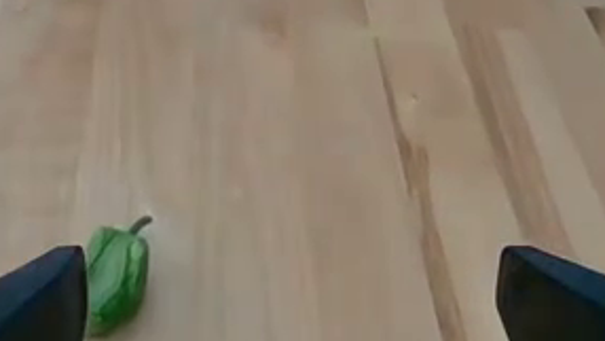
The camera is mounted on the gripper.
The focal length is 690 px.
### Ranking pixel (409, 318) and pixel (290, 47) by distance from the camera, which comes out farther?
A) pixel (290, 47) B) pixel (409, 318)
A)

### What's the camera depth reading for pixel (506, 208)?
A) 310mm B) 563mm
A)

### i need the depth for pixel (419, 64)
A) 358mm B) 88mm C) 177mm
A)

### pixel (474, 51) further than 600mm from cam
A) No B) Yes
A)

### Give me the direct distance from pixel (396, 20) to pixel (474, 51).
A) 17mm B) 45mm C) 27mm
B)

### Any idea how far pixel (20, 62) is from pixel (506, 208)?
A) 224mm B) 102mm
A)

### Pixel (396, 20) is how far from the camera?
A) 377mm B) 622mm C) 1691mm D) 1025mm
A)

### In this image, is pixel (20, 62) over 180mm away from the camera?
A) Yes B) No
A)

